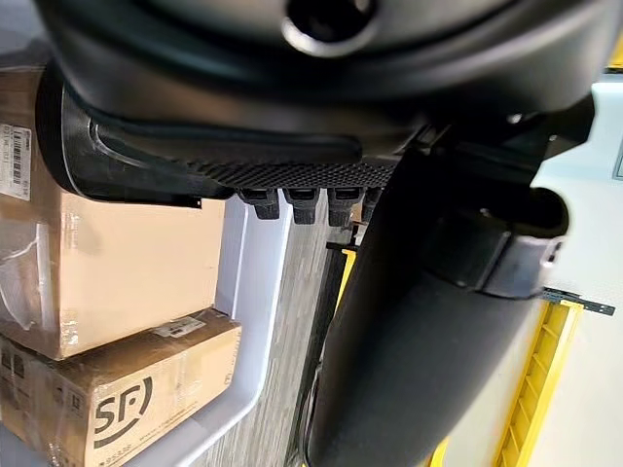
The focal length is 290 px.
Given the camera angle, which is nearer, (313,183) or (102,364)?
(313,183)

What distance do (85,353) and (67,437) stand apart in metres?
0.089

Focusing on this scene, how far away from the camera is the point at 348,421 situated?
74 mm

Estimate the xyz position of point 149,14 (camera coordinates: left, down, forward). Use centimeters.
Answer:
(2.6, -3.5, 4.4)

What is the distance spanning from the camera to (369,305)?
0.065 meters

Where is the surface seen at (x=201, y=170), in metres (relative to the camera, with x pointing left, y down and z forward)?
(0.036, -0.022, 0.087)

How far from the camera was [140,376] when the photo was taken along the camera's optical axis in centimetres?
36.8

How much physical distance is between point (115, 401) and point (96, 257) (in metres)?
0.170

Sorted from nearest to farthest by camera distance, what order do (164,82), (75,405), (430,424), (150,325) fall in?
(164,82) < (430,424) < (75,405) < (150,325)

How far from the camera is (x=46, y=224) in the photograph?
0.294m

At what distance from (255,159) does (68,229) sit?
352 mm

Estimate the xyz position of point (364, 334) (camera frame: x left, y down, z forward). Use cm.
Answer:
(-0.9, 2.0, 6.6)

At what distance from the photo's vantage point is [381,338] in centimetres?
6.4

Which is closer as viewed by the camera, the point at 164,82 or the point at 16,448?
the point at 164,82

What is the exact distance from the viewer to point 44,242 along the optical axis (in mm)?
299

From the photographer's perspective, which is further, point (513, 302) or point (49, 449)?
point (49, 449)

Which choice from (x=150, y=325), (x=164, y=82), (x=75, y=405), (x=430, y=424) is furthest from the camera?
(x=150, y=325)

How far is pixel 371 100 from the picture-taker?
0.162 feet

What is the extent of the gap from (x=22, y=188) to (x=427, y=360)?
0.411 m

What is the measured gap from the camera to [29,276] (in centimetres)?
30.4

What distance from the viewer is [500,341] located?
6.0 cm

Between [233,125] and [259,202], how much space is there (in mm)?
96

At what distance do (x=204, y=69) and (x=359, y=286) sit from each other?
5.1 centimetres
